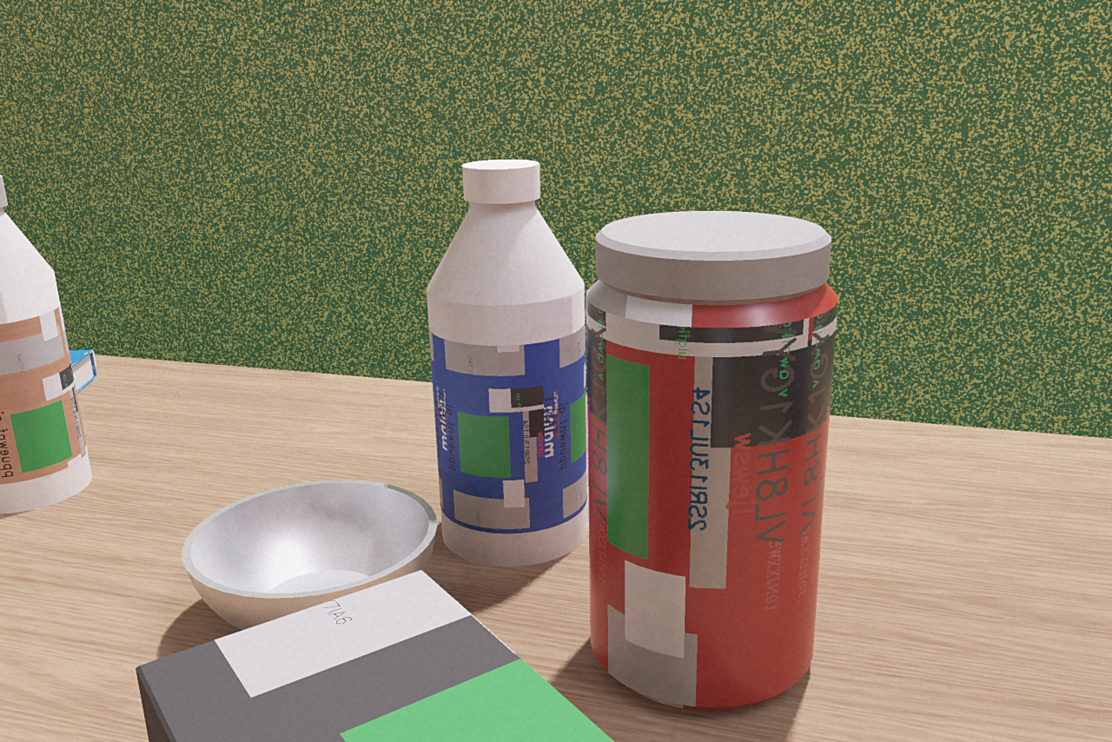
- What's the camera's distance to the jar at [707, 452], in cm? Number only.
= 28.3
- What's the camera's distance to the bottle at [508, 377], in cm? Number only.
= 38.2
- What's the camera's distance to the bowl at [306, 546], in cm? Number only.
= 40.4
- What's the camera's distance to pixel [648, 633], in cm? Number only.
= 30.9
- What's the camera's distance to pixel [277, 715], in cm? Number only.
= 19.5
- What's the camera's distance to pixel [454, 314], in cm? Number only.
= 38.0
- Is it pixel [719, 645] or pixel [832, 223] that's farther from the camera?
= pixel [832, 223]
